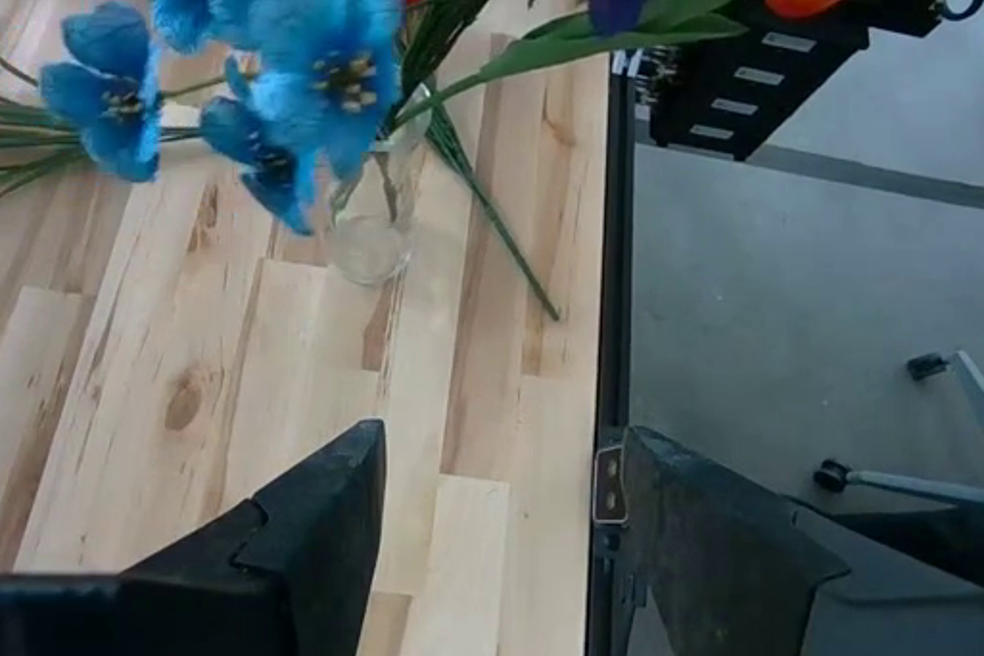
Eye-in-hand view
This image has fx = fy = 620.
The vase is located 327 millimeters from the end effector's fingertips.
